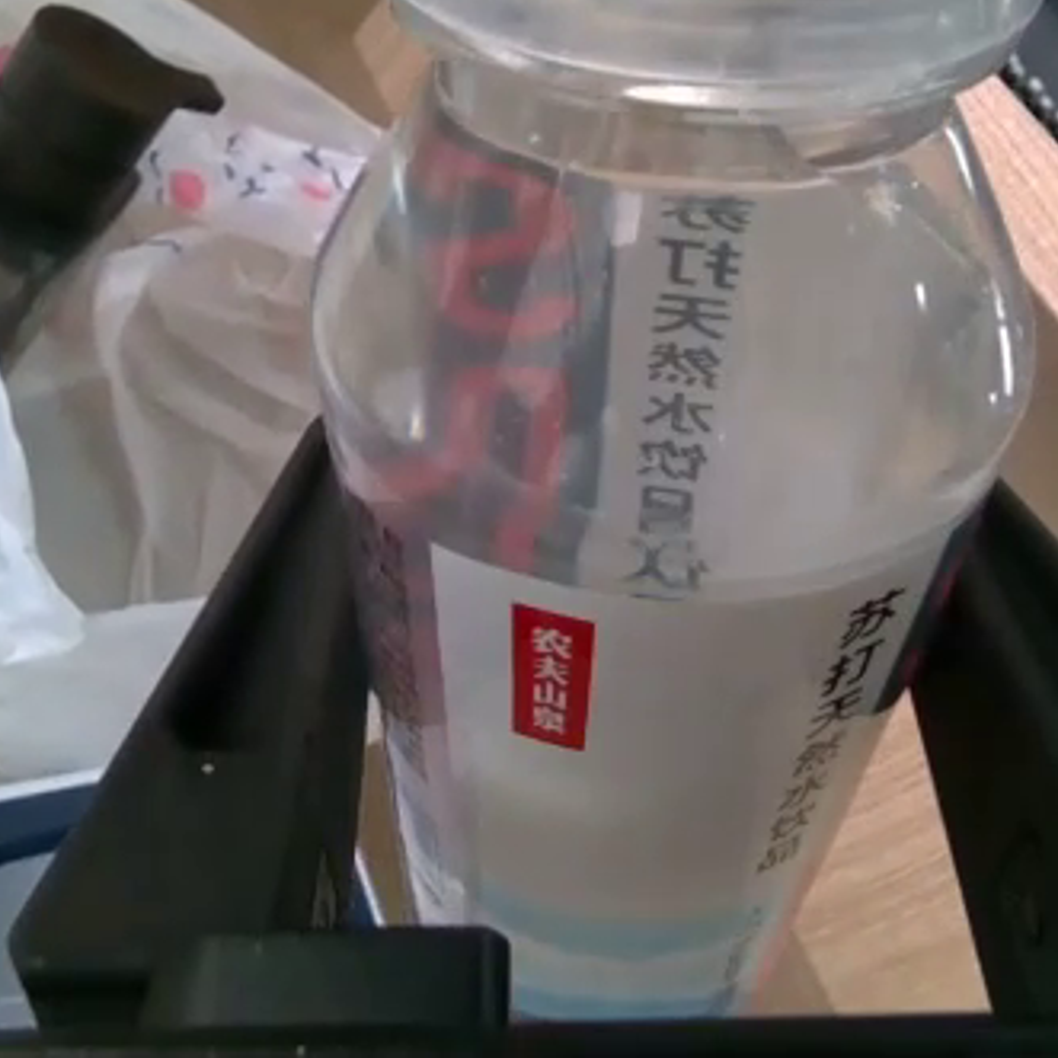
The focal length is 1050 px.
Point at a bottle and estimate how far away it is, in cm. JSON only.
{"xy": [672, 308], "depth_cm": 7.2}
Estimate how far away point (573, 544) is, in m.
0.078
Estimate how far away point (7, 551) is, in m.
0.185
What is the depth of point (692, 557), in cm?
7.7
